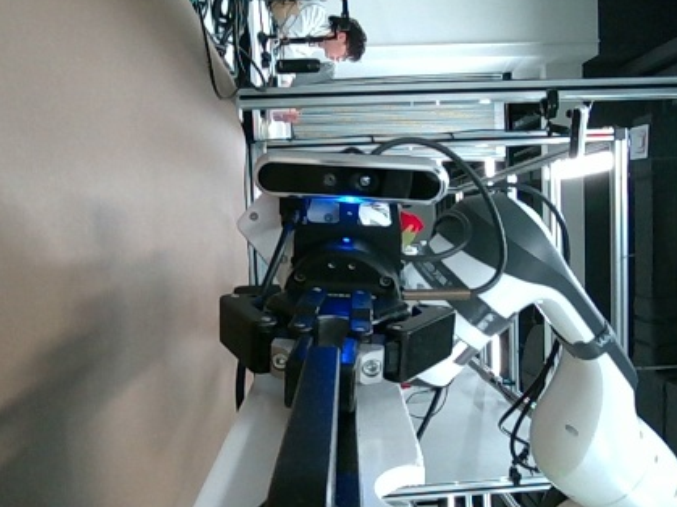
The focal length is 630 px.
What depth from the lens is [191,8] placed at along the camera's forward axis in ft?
2.938

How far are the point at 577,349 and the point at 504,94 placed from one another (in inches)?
35.24

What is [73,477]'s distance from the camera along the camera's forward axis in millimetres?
394

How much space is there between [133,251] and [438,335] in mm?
356

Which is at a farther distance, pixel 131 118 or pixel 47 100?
pixel 131 118

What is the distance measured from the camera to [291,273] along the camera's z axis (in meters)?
0.293

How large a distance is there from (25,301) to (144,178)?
0.896ft

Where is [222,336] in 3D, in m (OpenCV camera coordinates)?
(-0.051, 0.037, 0.275)

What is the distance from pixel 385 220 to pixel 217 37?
90.3cm

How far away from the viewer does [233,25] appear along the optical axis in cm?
116.7

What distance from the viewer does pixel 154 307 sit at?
0.614m

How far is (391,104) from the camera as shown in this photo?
1.387 meters

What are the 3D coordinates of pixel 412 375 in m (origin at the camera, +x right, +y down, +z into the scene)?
(0.031, 0.051, 0.259)

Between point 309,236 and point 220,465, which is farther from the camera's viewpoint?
point 309,236

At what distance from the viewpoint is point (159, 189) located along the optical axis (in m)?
0.654

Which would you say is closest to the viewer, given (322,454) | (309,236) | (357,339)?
(322,454)

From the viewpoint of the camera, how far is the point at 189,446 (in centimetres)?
72.5
